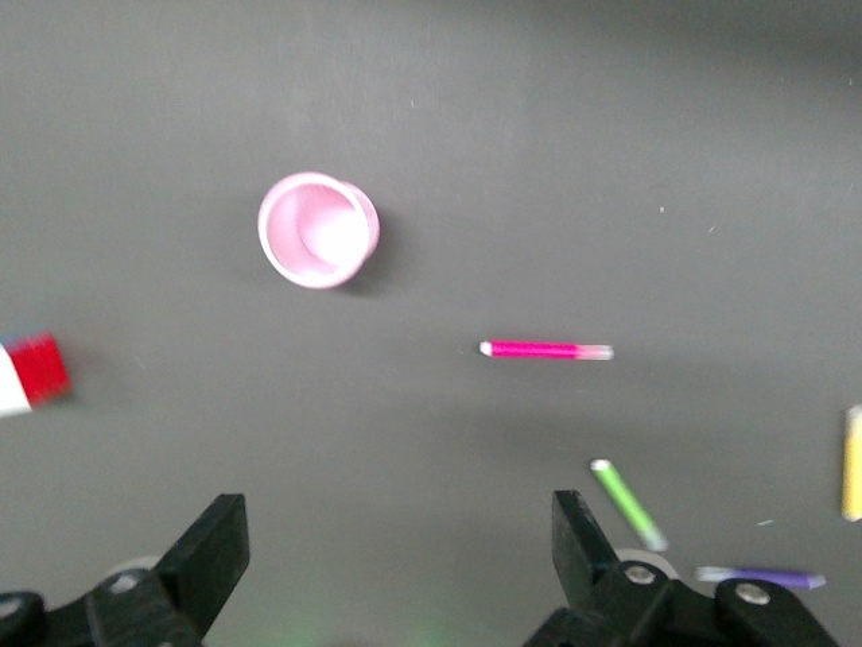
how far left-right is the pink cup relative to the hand Just about 11 cm left.
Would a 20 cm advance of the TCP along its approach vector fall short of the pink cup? Yep
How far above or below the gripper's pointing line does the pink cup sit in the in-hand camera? Target offset 13 cm up.
